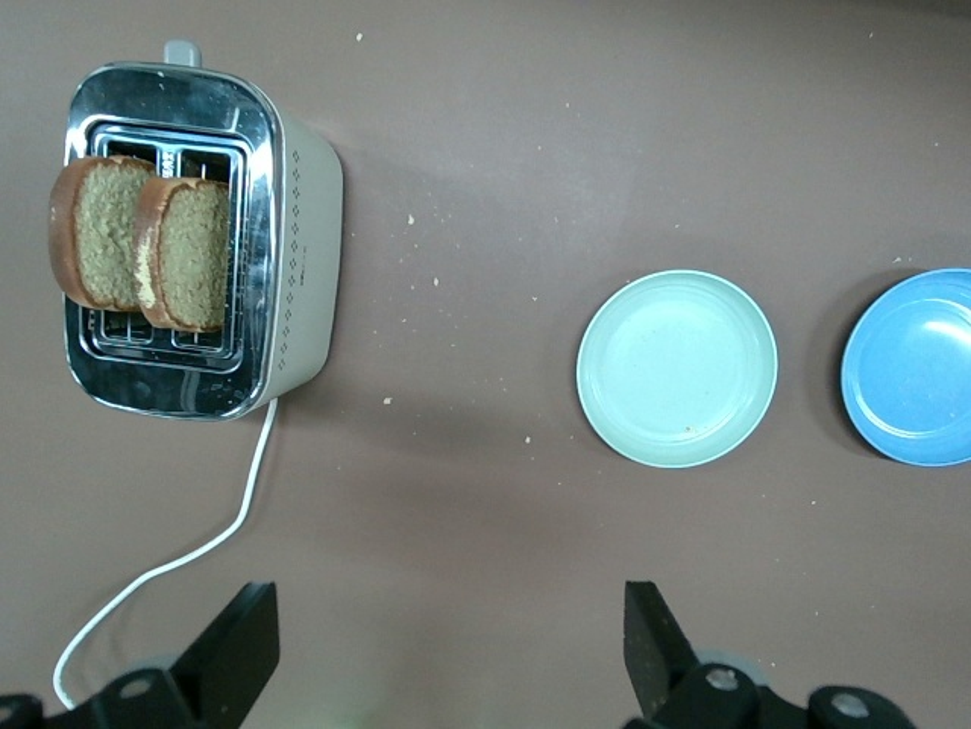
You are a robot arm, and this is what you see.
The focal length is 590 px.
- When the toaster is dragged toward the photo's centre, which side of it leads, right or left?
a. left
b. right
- b. right
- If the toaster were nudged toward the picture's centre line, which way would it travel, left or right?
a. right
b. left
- a. right
